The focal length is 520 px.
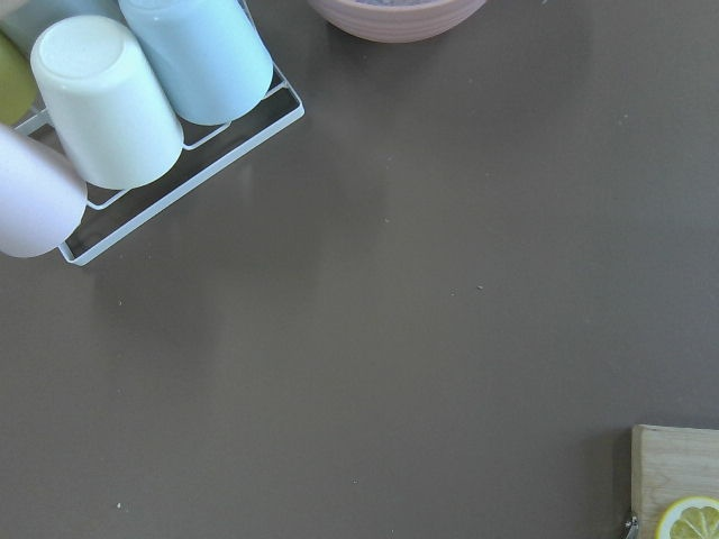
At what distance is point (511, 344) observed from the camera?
0.397 meters

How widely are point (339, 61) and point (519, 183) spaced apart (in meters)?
0.183

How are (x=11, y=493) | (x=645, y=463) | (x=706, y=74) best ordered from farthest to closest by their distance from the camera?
(x=706, y=74), (x=11, y=493), (x=645, y=463)

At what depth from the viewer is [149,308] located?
0.417m

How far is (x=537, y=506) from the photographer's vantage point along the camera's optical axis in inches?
14.81

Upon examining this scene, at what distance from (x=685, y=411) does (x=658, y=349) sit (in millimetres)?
48

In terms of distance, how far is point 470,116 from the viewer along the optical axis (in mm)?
431

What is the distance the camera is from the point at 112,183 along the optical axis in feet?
1.101

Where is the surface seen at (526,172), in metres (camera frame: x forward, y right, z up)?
(0.420, 0.134, 0.081)

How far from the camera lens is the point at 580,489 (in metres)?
0.377

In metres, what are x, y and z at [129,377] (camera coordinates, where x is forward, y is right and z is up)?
(0.408, -0.180, -0.082)

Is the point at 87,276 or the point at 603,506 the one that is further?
the point at 87,276

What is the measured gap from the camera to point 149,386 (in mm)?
406

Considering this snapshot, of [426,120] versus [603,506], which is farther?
[426,120]

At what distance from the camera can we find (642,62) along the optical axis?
43.1 cm

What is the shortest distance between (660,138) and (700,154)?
0.033 meters

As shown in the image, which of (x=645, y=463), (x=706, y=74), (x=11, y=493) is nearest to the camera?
(x=645, y=463)

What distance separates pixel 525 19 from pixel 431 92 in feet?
0.338

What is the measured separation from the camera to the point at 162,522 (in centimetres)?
38.8

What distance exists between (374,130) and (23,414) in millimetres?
360

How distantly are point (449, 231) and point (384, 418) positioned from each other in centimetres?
15.3

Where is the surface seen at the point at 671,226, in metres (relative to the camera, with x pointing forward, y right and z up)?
(0.407, 0.243, 0.036)

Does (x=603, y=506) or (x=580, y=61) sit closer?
(x=603, y=506)
